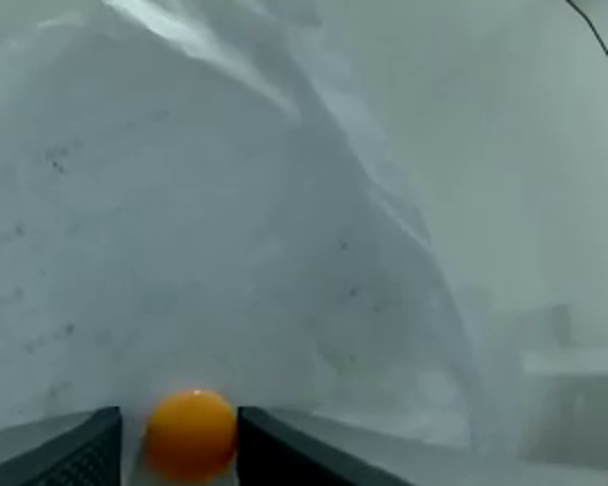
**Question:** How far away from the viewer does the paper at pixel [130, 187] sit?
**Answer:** Roughly 10.0 centimeters.

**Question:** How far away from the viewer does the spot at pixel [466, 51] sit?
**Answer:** Roughly 25.1 centimeters.

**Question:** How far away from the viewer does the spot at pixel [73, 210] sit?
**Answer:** Roughly 8.9 centimeters.

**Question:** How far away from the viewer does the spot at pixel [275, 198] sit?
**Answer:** Roughly 12.9 centimeters.

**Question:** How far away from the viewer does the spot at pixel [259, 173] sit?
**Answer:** Roughly 12.6 centimeters.

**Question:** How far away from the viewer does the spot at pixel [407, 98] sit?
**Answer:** Roughly 19.2 centimeters.

